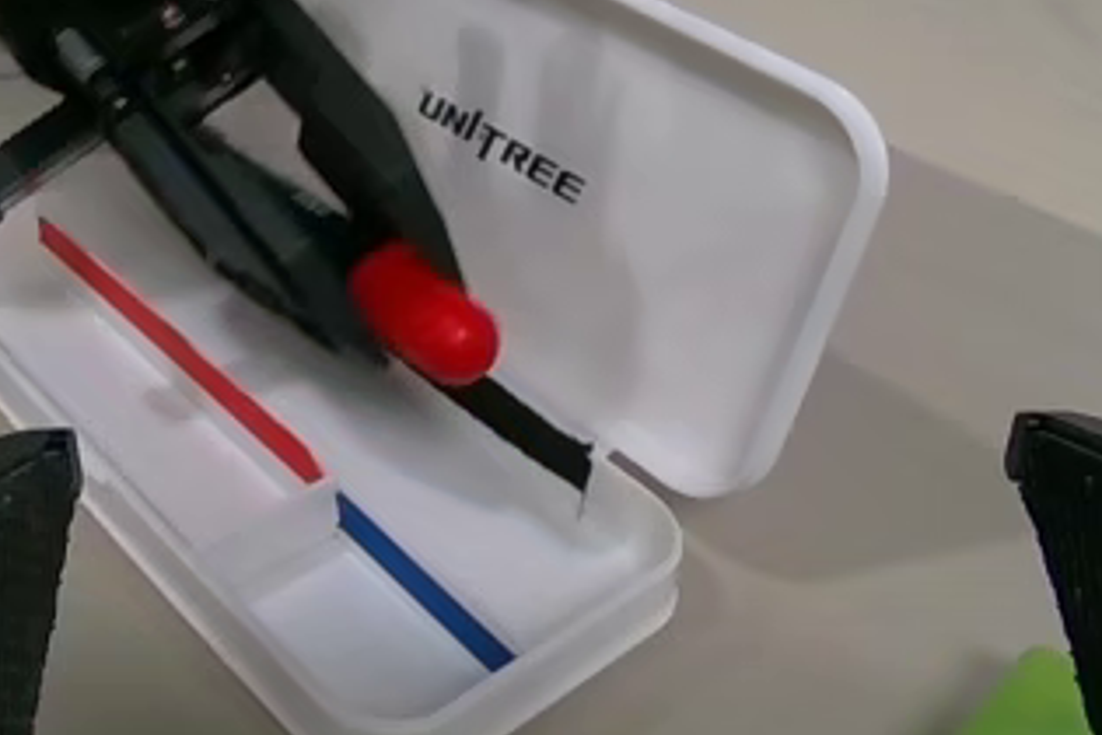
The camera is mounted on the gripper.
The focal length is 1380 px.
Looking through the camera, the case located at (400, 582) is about 27.6 centimeters away.
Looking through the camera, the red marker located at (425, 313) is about 27.2 centimeters away.
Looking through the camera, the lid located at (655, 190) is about 27.7 centimeters away.
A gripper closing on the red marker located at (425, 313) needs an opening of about 1.8 centimeters.
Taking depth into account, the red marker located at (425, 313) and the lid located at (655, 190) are 5.3 centimeters apart.
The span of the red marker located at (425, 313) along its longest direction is 3.4 centimeters.
